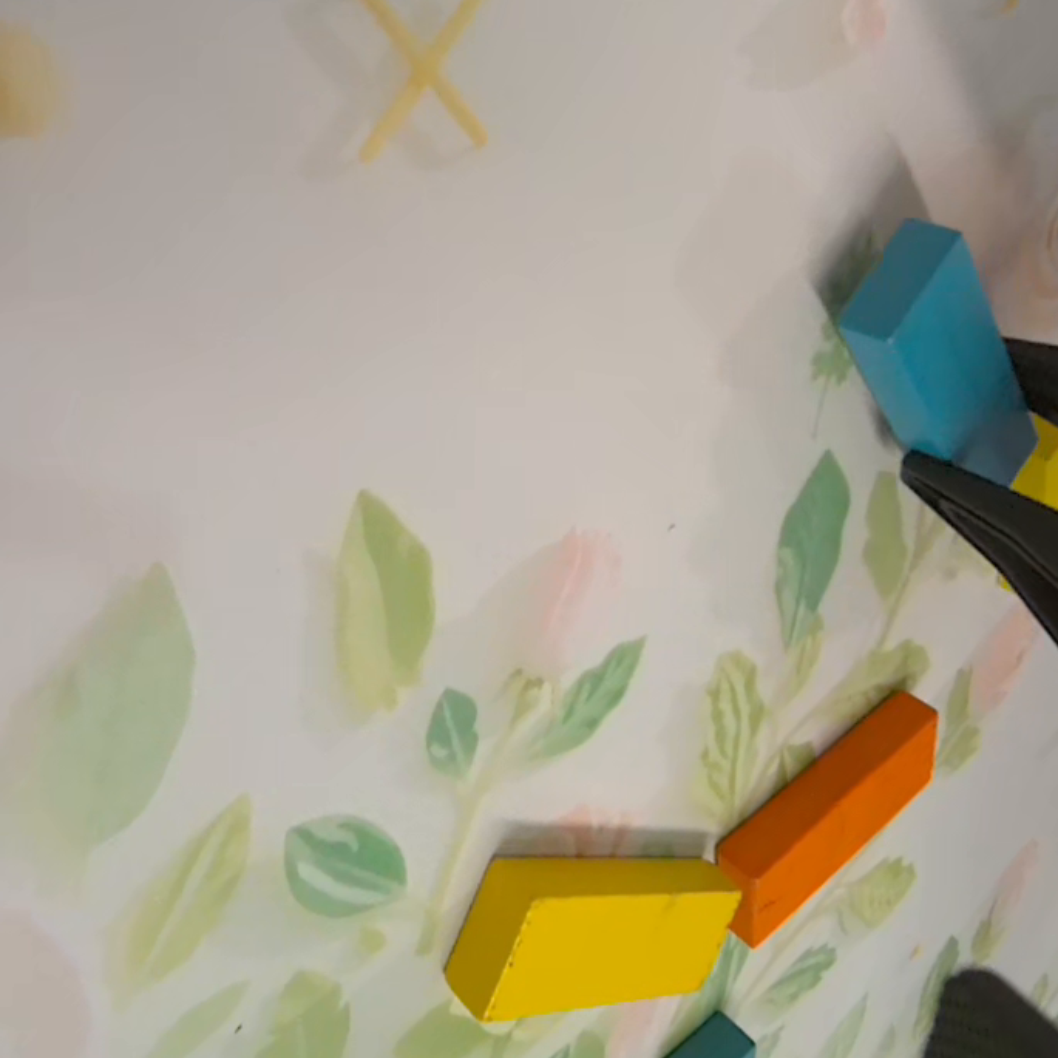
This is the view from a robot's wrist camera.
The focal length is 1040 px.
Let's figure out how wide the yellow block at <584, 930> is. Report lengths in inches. about 1.4 in
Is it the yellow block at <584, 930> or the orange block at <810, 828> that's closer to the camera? the yellow block
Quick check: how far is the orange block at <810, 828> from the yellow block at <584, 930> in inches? about 3.4 in
